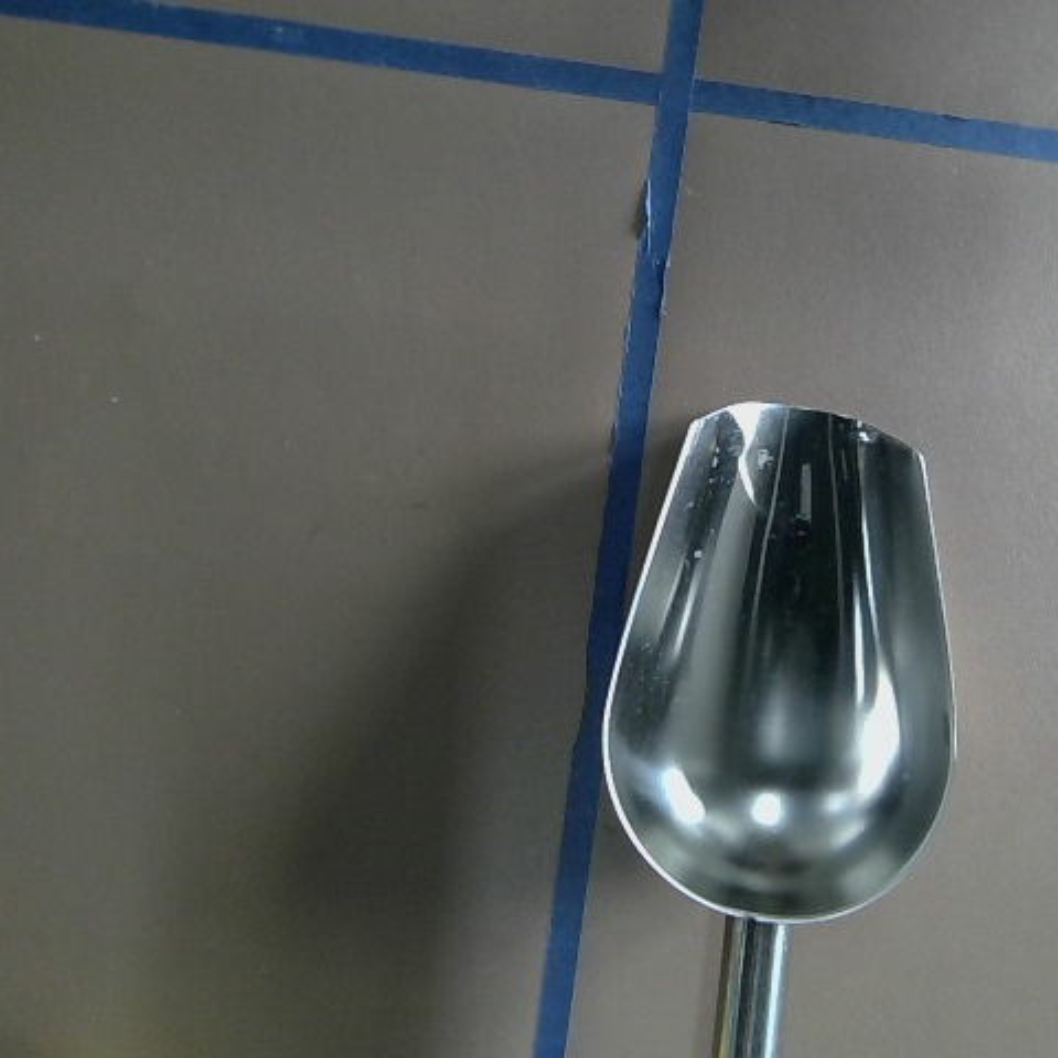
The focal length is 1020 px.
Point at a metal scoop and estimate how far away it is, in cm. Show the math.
Position in the image: (785, 704)
Edge pixels: (605, 730), (953, 730)
Span in pixels = 953 - 605 = 348 px
Physical span ≈ 10.2 cm
Distance from the camera = focal length × physical span / span in pixels = 1020 × 10.2 / 348 = 29.9 cm
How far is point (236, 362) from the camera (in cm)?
31.2
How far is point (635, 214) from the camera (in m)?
0.316
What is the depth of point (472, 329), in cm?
31.5
